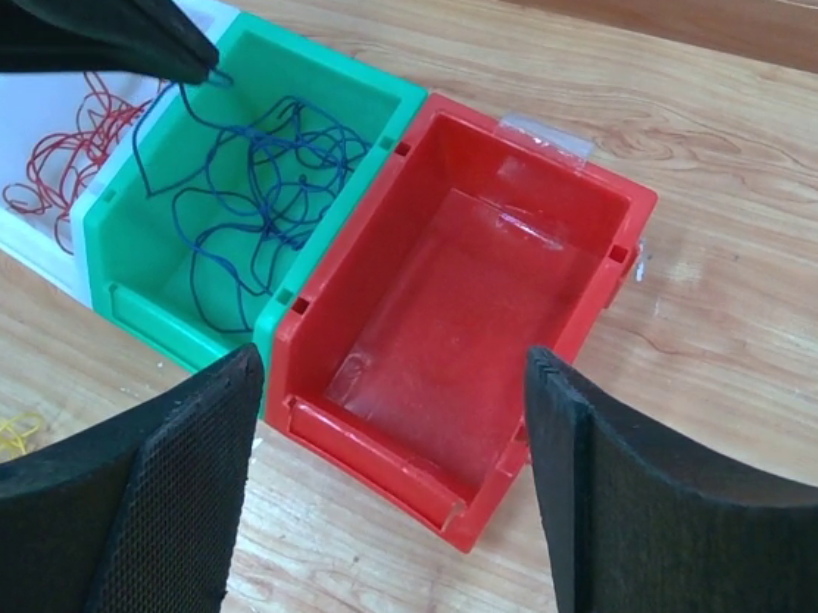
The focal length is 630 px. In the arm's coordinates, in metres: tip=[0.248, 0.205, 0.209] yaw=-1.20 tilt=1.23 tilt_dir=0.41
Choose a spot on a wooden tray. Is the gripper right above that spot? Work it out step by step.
Wooden tray: pixel (808, 0)
Going straight down, the gripper lands at: (459, 448)
Gap right in the image ≈ 0.196 m
Gap up in the image ≈ 0.222 m
Image right, in the arm's axes = (cos(yaw), sin(yaw)) = (cos(-1.20), sin(-1.20)) = (0.362, -0.932)
Image up, in the arm's axes = (-sin(yaw), cos(yaw)) = (0.932, 0.362)
Move = gap right × image right + gap up × image up = 0.196 × (0.362, -0.932) + 0.222 × (0.932, 0.362) = (0.278, -0.102) m
Target = tip + move = (0.248, 0.205) + (0.278, -0.102) = (0.526, 0.103) m
Length of the move = √(0.278² + (-0.102)²) = 0.296 m
Lined up (within 0.02 m)? 0.296 ≥ 0.02, so no
